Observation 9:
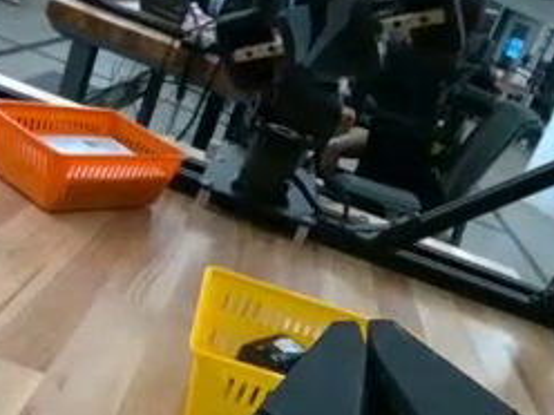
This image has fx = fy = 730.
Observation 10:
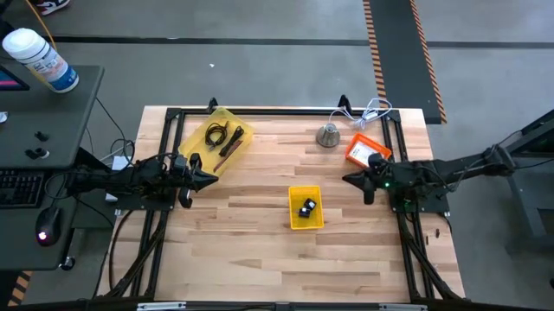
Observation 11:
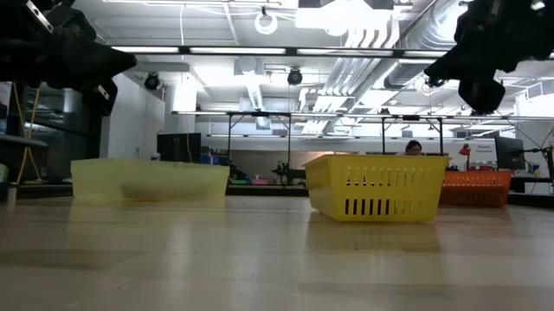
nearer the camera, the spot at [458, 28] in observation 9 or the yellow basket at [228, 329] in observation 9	The yellow basket at [228, 329] in observation 9
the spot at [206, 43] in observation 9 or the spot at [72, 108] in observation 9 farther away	The spot at [206, 43] in observation 9
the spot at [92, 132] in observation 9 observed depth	72.7 centimeters
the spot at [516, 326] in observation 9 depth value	78.3 centimeters
